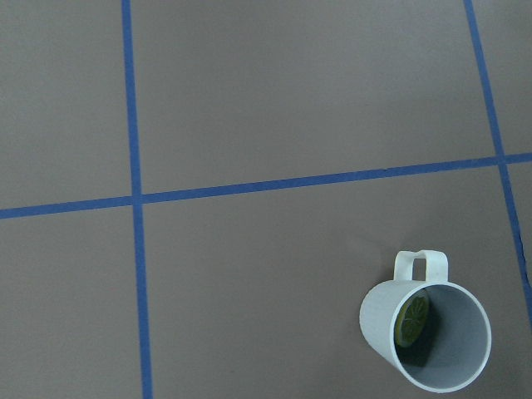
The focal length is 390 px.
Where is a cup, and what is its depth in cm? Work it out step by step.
Pixel: (447, 357)
Edge pixels: (392, 365), (461, 288)
Apparent size = √((461 - 392)² + (365 - 288)²) = 103 px
Actual size ≈ 8.6 cm
Distance = focal length × actual size / apparent size = 390 × 8.6 / 103 = 32.6 cm
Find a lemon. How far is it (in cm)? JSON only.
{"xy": [411, 320], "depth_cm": 38.2}
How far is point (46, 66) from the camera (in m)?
0.42
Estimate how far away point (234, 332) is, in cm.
39.2
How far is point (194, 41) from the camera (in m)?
0.44
